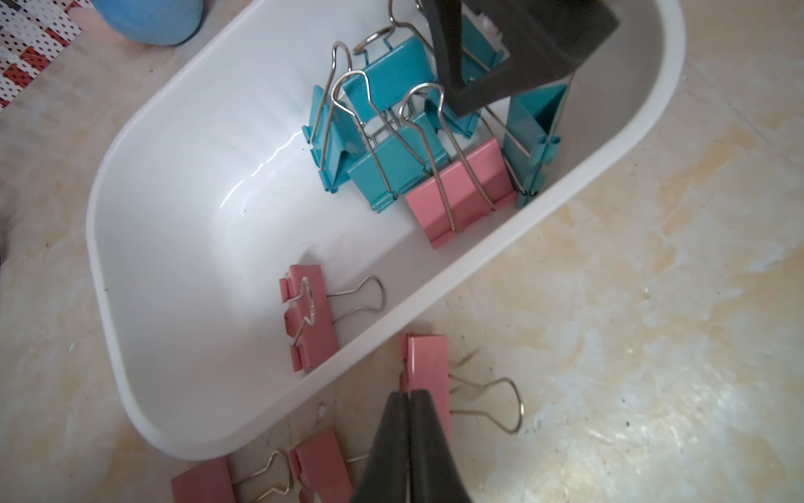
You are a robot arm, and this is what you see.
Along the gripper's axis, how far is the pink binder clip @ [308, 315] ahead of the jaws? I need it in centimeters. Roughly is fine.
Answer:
Roughly 6 centimeters ahead of the tips.
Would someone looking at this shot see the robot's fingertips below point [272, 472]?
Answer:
No.
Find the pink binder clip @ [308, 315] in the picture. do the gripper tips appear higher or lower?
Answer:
The gripper tips are lower in the picture.
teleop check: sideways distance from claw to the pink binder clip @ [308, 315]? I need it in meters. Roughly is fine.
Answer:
Roughly 0.05 meters left.
